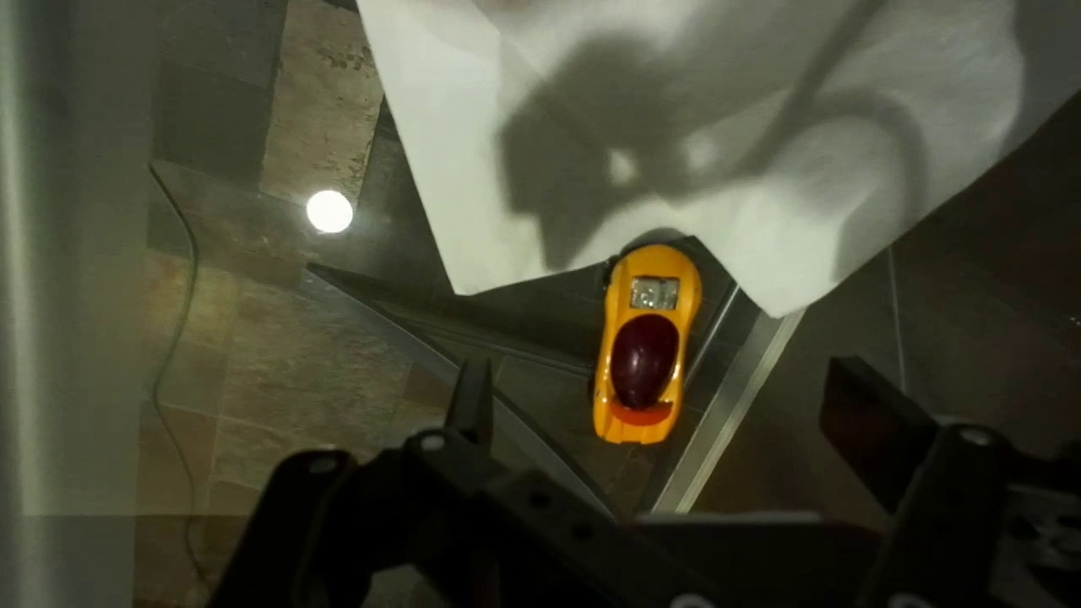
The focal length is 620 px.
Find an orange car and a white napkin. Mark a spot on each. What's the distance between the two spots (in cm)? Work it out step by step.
Orange car: at (654, 285), depth ≈ 19.4 cm
White napkin: at (767, 125), depth ≈ 17.9 cm
Difference across the image ≈ 5.5 cm
Depth difference = 19.4 - 17.9 = 1.5 cm
Distance = √(difference across the image² + depth difference²) = √(5.5² + 1.5²) = 5.7 cm
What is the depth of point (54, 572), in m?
0.28
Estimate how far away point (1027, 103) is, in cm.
18.0
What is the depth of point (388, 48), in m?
0.17
